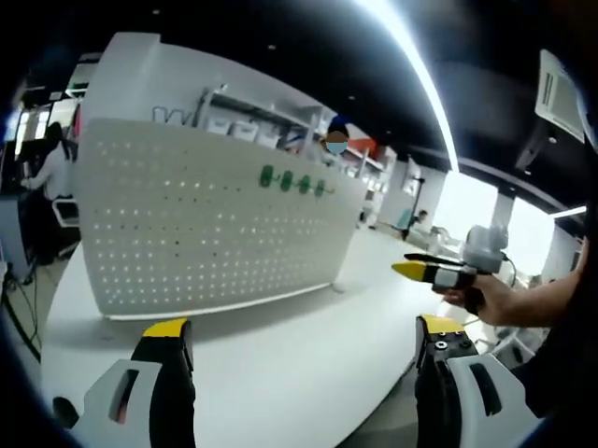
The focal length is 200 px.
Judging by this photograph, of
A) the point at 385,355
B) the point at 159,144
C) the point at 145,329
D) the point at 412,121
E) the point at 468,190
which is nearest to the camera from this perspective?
the point at 159,144

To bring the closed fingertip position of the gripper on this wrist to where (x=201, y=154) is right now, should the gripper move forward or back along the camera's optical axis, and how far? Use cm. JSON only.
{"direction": "forward", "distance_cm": 15.0}

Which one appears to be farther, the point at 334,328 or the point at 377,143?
the point at 377,143

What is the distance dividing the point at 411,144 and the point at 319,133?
276.4 cm

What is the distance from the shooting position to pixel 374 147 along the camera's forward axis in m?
4.37

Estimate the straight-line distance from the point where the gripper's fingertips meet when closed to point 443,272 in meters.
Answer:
0.23

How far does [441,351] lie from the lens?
0.195ft

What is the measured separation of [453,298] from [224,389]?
407mm

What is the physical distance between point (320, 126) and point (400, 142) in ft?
8.38

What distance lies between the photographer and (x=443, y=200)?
4.23 m

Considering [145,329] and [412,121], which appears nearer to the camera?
[145,329]

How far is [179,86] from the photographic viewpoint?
172.2cm

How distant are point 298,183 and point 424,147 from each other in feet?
16.16

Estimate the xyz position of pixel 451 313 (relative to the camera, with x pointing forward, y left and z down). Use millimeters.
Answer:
(628, -658, 373)

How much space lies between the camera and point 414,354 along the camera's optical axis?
0.39 m

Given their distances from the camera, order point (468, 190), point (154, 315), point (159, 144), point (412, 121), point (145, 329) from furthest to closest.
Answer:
point (468, 190) > point (412, 121) > point (154, 315) > point (145, 329) > point (159, 144)

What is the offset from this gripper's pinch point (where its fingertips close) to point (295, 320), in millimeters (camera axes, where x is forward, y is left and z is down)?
(336, 13, 181)

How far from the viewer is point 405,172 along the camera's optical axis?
6.337 ft

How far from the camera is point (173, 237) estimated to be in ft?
0.95

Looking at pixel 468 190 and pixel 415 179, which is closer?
pixel 415 179

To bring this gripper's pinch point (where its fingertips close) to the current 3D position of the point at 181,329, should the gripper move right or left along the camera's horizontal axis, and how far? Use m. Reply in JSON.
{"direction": "left", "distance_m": 0.062}

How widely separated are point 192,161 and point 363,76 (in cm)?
302.8

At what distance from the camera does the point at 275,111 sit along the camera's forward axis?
220.6cm

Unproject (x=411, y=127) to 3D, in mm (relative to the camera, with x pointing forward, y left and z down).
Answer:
(3233, -2244, -2062)

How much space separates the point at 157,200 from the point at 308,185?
0.32 meters

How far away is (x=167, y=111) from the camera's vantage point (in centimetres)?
178.8

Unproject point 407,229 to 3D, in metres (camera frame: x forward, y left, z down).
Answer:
(2.066, -1.223, 0.011)
